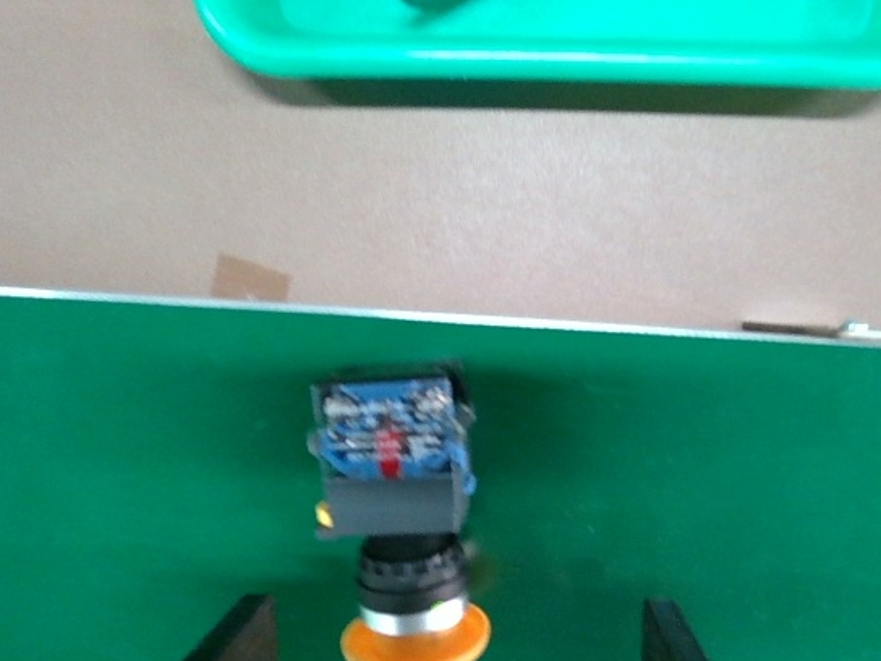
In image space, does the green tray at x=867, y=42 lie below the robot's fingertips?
no
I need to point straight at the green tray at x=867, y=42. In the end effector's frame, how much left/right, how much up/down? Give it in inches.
right: 5 inches / up: 7 inches
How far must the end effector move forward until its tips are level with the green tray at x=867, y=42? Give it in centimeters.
around 7 centimeters
